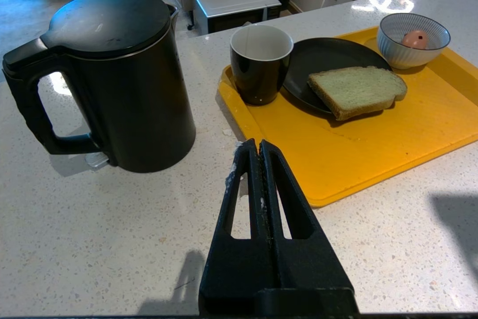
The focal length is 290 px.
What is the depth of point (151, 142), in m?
0.358
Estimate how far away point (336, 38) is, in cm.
55.1
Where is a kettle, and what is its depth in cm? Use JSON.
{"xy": [124, 84], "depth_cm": 28.3}
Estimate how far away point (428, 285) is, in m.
0.322
